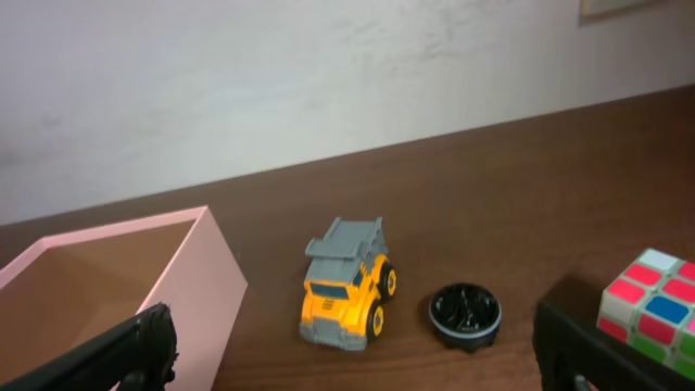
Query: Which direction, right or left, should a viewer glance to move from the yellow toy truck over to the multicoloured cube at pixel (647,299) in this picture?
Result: right
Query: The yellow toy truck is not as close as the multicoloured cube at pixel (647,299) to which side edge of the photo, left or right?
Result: right
